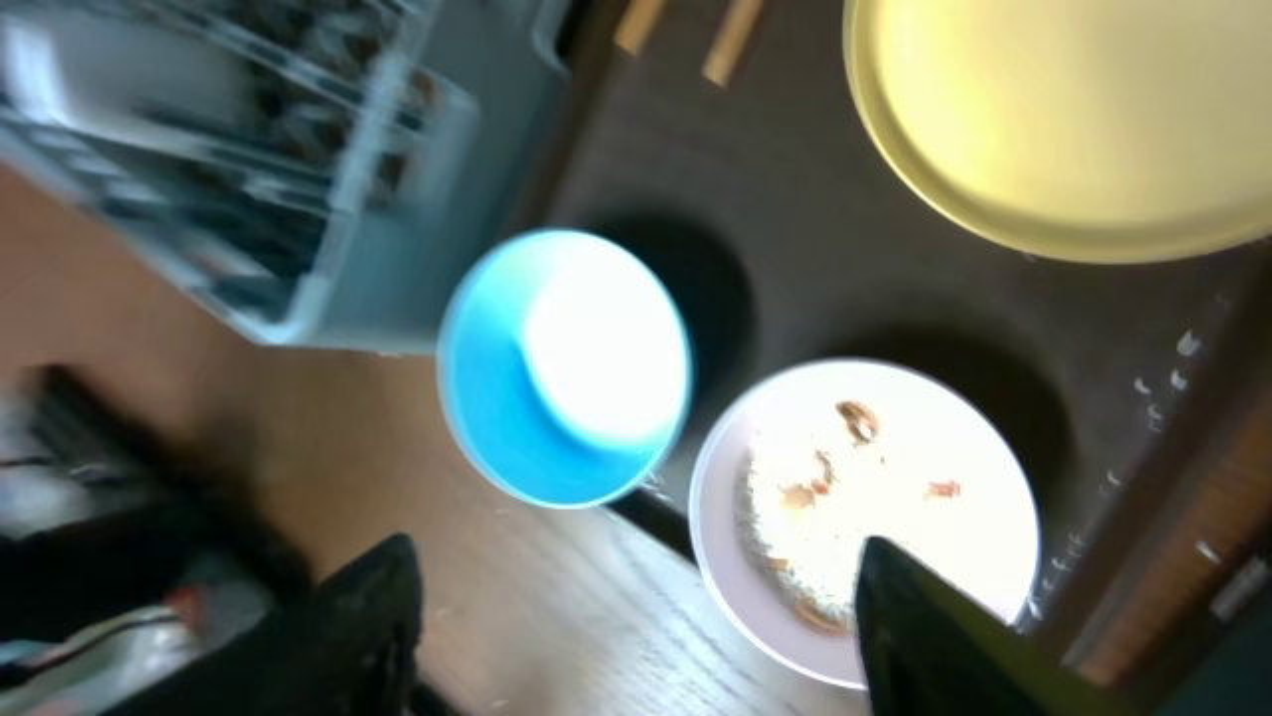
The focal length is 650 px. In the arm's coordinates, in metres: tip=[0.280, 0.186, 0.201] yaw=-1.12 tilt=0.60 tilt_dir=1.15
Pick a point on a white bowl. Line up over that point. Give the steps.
White bowl: pixel (976, 496)
Spot straight below the gripper: (819, 445)
Error right in the picture ≈ 0.060 m
Error up in the picture ≈ -0.018 m
Picture right, in the arm's axes = (cos(yaw), sin(yaw)) = (cos(-1.12), sin(-1.12)) = (0.436, -0.900)
Picture up, in the arm's axes = (-sin(yaw), cos(yaw)) = (0.900, 0.436)
Move = error right × picture right + error up × picture up = 0.060 × (0.436, -0.900) + (-0.018) × (0.900, 0.436) = (0.010, -0.062) m
Target = tip + move = (0.280, 0.186) + (0.010, -0.062) = (0.290, 0.124) m
Length of the move = √(0.010² + (-0.062)²) = 0.063 m
Lined up before moving (within 0.02 m)? 0.063 ≥ 0.02, so no
